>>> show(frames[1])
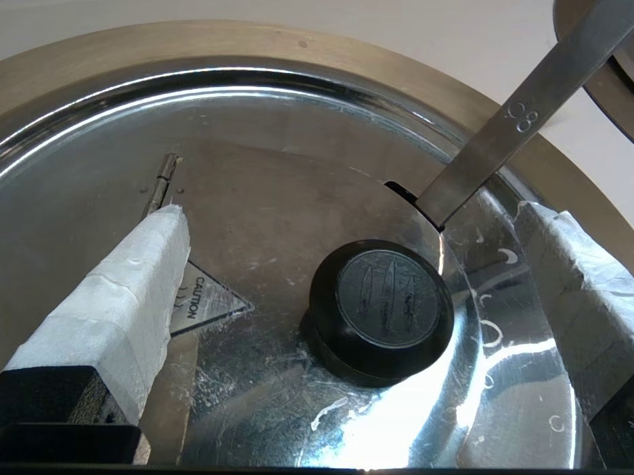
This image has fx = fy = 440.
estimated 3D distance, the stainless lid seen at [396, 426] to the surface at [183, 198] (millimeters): 114
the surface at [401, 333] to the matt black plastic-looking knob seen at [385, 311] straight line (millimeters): 8
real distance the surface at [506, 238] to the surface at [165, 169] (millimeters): 147
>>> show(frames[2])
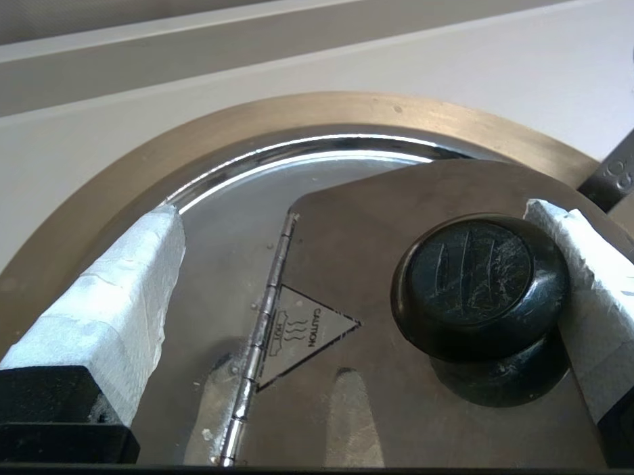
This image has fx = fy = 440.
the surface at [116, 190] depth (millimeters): 192
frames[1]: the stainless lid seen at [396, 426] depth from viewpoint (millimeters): 138
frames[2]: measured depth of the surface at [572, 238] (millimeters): 108
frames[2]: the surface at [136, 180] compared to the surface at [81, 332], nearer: surface at [81, 332]
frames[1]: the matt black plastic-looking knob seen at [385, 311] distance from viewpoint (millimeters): 133
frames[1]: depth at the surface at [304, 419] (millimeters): 136
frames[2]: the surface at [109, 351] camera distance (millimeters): 82
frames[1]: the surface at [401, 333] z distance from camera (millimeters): 130
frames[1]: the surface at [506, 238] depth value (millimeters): 189
